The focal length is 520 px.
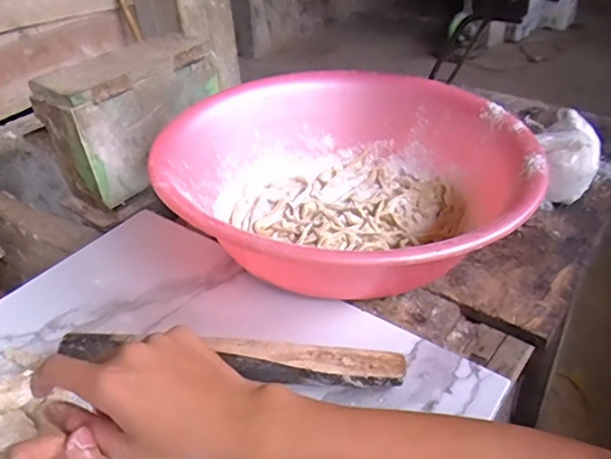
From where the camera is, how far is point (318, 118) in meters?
0.750

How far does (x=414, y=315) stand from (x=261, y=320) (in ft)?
0.515

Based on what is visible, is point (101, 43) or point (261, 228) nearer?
point (261, 228)

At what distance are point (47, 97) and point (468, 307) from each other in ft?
2.603

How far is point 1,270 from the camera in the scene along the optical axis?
122.0 centimetres

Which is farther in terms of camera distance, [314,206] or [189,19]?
[189,19]

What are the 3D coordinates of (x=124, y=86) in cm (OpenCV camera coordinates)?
(-32.8, -26.0, 96.0)

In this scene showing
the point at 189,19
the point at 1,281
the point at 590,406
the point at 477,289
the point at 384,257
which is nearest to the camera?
the point at 384,257

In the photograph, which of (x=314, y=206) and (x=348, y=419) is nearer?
(x=348, y=419)

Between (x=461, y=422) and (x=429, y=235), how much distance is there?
0.906 ft

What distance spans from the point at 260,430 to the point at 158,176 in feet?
0.944

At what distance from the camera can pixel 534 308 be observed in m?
0.523

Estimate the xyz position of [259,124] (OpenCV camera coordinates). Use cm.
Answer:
(-6.3, -14.4, 71.9)

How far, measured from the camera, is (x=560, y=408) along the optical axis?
1.361 m

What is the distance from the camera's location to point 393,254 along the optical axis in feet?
1.376

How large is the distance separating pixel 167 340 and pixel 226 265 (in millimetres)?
254

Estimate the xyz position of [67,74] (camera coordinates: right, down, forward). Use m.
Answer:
(-0.435, -0.283, 0.969)

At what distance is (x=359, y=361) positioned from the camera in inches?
17.47

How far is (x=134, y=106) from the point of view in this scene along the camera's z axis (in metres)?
0.994

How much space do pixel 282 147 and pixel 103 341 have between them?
377 mm

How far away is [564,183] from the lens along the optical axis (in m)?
0.638

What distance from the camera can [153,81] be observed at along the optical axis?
101.4cm

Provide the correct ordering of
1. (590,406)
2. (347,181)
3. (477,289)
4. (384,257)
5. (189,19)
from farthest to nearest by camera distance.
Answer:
(189,19) > (590,406) > (347,181) > (477,289) > (384,257)
